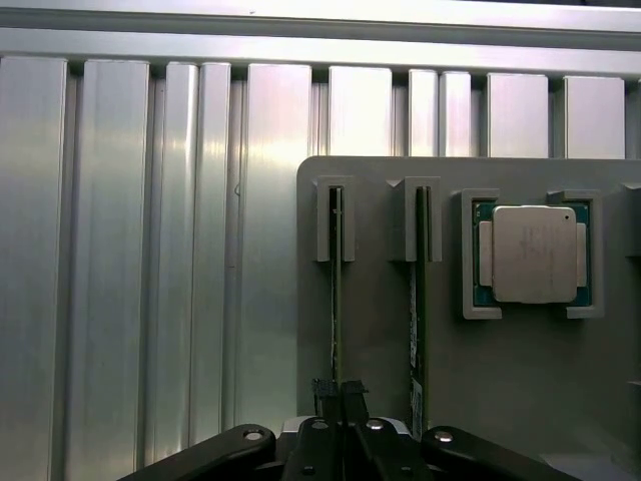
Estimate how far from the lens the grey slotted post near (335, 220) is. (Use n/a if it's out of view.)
6.5 inches
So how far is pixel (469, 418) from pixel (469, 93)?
6.2 inches
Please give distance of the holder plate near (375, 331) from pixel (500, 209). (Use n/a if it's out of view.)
3.1 inches
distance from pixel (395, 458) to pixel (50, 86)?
8.6 inches
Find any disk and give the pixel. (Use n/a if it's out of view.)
n/a
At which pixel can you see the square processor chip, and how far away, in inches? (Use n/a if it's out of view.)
(534, 254), 6.8 inches
